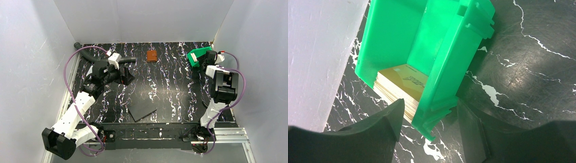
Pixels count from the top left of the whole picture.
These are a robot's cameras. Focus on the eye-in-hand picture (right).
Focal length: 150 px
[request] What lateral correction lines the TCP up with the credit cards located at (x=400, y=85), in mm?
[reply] left by 31
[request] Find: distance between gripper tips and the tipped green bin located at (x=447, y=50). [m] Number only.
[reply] 0.058
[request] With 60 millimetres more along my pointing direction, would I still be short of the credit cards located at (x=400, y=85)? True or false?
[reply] false
